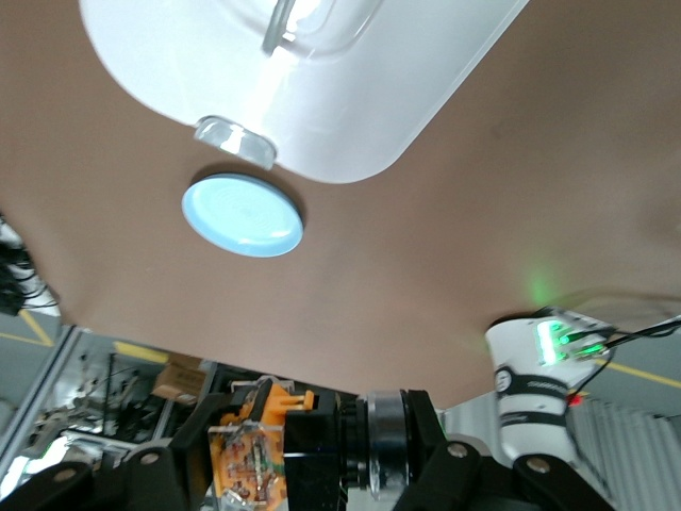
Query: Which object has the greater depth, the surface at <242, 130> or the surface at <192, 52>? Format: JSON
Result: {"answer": "surface at <242, 130>"}
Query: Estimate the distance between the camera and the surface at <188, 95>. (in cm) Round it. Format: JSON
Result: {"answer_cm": 30}
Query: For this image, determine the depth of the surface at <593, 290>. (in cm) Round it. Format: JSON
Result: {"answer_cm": 69}
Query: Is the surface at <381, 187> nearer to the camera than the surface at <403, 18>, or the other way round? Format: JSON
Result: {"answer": "surface at <403, 18>"}
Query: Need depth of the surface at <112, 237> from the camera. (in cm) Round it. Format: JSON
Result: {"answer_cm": 76}
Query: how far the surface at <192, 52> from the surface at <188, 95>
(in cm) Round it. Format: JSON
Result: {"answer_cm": 4}
